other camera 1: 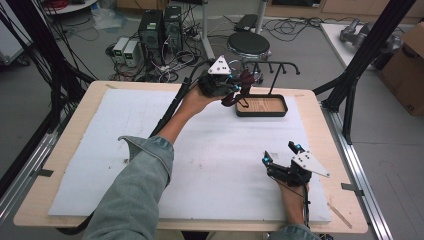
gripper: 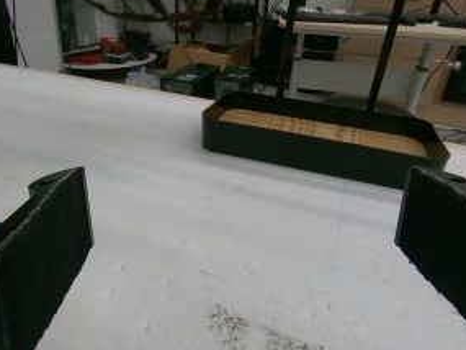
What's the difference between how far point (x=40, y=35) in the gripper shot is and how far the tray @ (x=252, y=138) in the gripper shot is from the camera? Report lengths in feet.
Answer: 5.2 feet
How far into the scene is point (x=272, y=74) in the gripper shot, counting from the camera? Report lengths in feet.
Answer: 8.5 feet
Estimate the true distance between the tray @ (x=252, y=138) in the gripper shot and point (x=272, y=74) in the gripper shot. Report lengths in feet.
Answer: 7.9 feet
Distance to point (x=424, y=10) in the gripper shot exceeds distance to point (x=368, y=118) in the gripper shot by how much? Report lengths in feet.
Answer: 5.7 feet
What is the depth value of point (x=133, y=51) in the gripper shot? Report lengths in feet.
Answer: 8.7 feet
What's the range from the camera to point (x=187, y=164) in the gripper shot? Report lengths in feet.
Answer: 1.0 feet
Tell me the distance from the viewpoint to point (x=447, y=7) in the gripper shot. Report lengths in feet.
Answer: 6.6 feet
